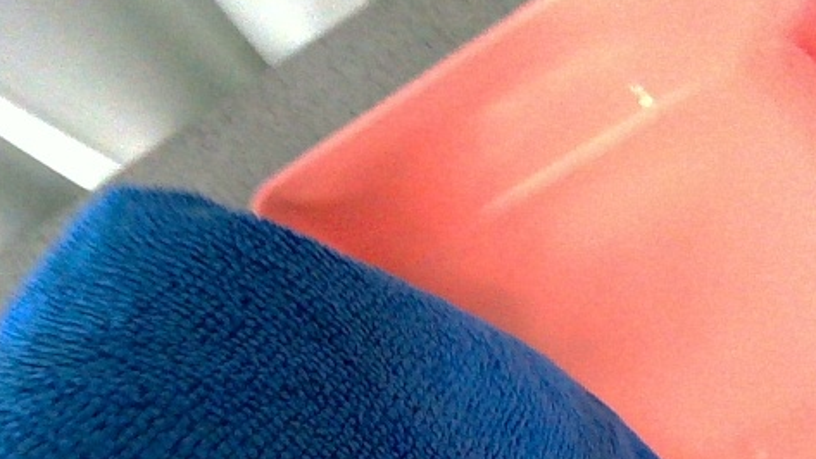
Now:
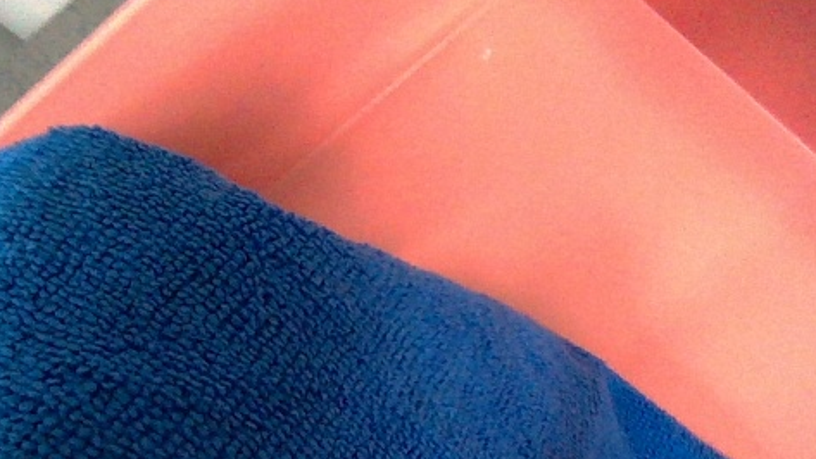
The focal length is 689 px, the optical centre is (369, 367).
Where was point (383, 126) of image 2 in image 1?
[585, 181]
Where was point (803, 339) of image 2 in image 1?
out of view
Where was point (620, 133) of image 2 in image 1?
[806, 218]
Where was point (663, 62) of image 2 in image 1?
out of view
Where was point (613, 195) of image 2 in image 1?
[790, 273]
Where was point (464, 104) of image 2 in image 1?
[662, 171]
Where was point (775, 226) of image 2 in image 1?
out of view
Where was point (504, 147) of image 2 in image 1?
[694, 215]
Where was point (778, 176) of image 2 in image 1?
out of view
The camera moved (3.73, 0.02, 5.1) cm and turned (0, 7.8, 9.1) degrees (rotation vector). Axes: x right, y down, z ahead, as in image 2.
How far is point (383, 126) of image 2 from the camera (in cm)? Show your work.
Same point in image 1: (585, 181)
Lens distortion: small
Corrected for the turn = (585, 181) rotated by (0, -7.8, -9.1) degrees = (455, 163)
Disparity in x = 455 − 383 = 72 px
Pixels from centre = 455 − 369 = 86 px
Depth = (focal length × move right − pixels from centre × move ahead) / disparity = (689 × 3.73 − 86 × 5.1) / 72 = (2569.97 − 438.6) / 72 = 2131.37 / 72 = 29.6 cm
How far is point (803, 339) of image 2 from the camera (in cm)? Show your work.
Same point in image 1: out of view, so can't triangulate
Depth ≈ 23.0 cm
